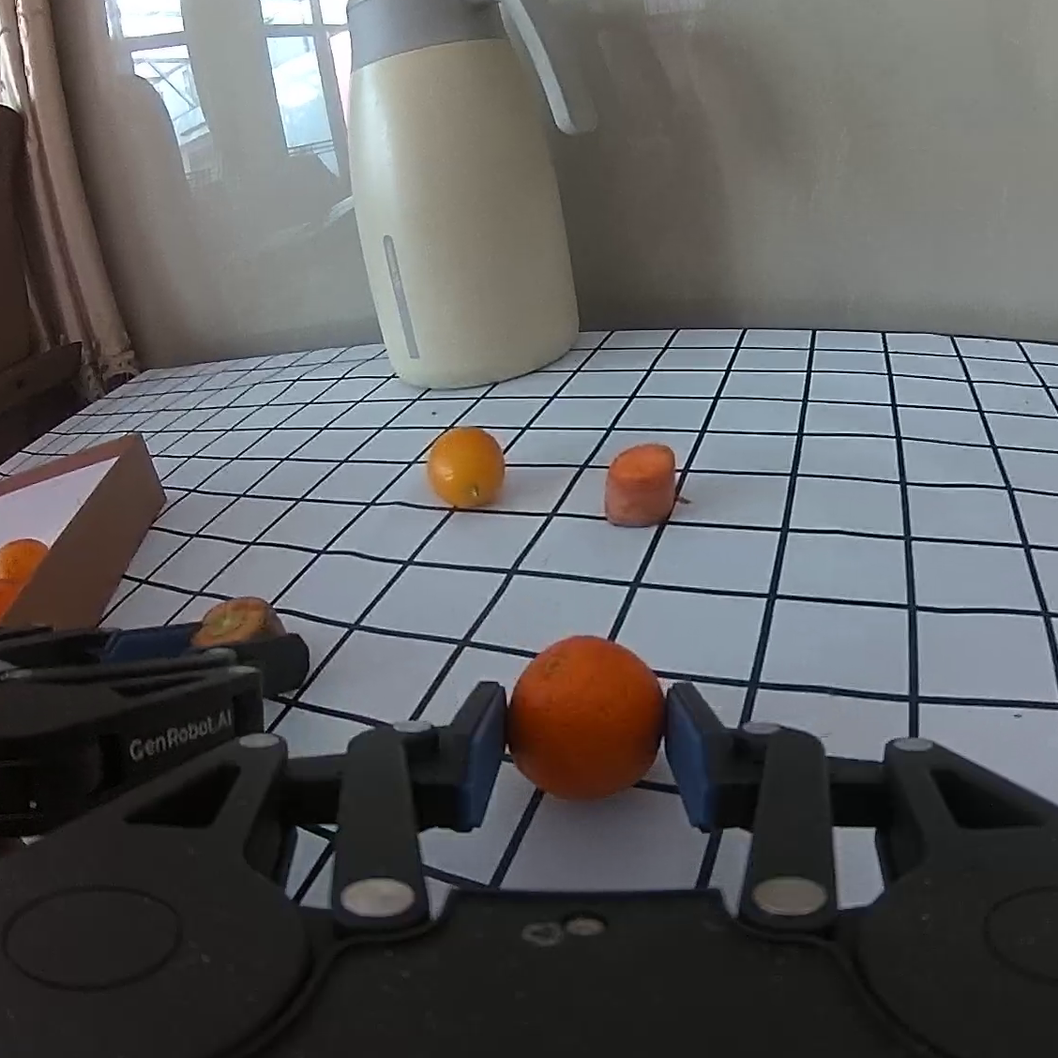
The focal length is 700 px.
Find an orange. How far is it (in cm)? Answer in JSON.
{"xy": [584, 727], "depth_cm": 12.7}
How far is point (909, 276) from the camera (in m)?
0.424
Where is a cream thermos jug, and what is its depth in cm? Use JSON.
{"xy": [454, 181], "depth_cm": 36.1}
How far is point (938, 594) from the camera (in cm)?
21.2
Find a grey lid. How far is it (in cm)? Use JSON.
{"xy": [413, 7], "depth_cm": 30.8}
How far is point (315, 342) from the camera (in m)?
0.625
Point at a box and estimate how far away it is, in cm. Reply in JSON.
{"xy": [95, 503], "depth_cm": 28.0}
